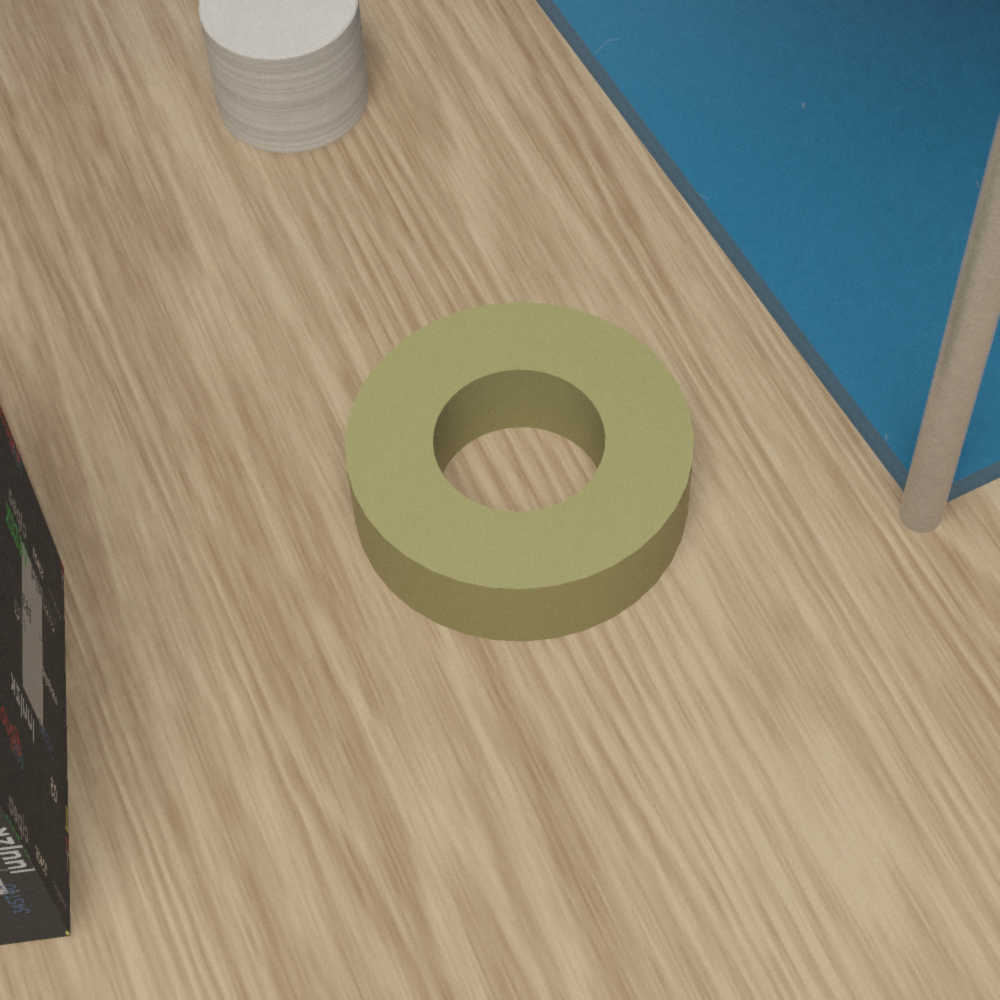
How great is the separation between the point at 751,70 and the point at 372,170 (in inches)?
3.35

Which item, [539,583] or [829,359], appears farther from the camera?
[829,359]

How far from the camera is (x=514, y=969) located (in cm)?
34.8

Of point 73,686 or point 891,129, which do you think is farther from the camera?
point 891,129

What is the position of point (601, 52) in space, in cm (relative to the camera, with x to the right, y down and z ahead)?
(2.2, -9.8, 45.4)

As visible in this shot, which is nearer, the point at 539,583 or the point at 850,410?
the point at 539,583

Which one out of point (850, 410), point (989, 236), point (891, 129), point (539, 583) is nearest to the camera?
point (989, 236)

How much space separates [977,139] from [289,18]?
5.78 inches

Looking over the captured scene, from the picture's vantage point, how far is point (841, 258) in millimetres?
421

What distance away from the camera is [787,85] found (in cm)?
44.7

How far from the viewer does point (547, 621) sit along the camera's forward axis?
0.376 meters

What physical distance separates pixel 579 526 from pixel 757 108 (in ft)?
0.396

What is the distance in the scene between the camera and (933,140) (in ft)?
1.435

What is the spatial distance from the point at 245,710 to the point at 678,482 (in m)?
0.089

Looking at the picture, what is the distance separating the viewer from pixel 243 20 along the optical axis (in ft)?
1.414

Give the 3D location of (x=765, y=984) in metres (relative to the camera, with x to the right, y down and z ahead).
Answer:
(0.044, 0.081, 0.345)

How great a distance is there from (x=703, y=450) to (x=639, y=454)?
2.7cm

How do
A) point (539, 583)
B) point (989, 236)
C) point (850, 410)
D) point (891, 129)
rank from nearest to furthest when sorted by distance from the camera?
point (989, 236) → point (539, 583) → point (850, 410) → point (891, 129)

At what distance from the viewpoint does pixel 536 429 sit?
408 mm

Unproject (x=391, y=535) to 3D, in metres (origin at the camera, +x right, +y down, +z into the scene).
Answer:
(-0.020, 0.006, 0.373)

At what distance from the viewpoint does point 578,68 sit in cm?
46.1

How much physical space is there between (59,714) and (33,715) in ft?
0.082

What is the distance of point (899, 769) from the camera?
36.6 centimetres
